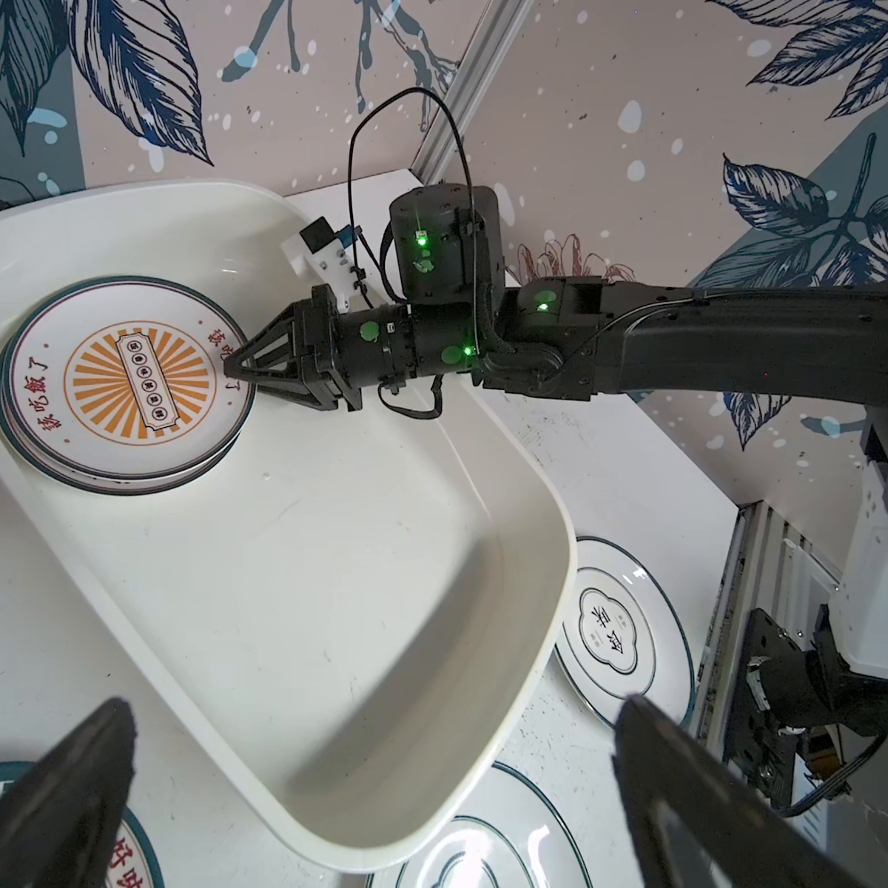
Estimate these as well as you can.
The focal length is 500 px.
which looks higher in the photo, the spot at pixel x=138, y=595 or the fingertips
the spot at pixel x=138, y=595

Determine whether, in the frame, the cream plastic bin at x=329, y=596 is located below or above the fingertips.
above

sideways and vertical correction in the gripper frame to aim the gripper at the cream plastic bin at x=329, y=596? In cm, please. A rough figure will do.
left: 3 centimetres, down: 20 centimetres

